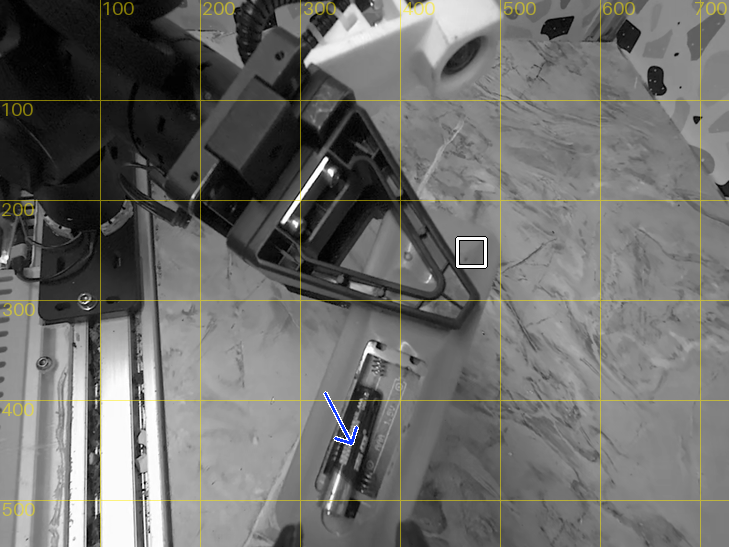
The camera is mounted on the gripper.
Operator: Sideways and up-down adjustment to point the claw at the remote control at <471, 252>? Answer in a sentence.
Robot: To point right at the remote control at <471, 252>, I need to shift 4.8 centimetres right and 3.5 centimetres up.
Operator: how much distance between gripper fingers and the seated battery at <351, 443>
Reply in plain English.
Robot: Straight-line range from the fingertips to the seated battery at <351, 443>: 5.5 centimetres.
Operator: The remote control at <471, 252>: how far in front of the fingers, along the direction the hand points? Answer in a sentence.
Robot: In the gripper's forward direction, the gap from the tips to the remote control at <471, 252> measures 8.7 centimetres.
